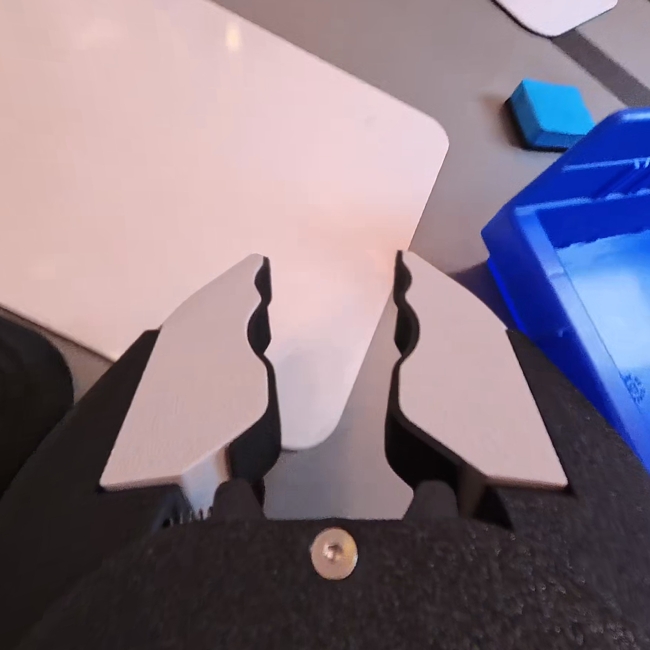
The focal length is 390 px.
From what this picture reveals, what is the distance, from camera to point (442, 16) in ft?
0.967

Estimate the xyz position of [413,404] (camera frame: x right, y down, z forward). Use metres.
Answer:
(0.017, 0.014, 0.076)

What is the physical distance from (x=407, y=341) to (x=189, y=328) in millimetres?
55

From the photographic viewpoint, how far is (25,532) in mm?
60

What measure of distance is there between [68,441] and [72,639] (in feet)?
0.107

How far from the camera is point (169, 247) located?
7.47 inches

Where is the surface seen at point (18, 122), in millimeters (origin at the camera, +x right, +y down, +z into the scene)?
(-159, -106, 192)

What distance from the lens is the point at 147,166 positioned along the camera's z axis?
0.200 metres

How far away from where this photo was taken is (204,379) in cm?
8.2

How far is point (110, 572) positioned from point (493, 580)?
4.7cm

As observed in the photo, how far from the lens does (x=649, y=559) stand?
5.5 cm

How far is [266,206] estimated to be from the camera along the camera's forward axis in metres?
0.208

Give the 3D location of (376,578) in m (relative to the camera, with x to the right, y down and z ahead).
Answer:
(0.006, 0.030, 0.051)

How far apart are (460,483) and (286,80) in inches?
10.15

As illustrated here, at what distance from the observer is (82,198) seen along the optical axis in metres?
0.188

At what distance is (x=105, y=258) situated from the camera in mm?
182
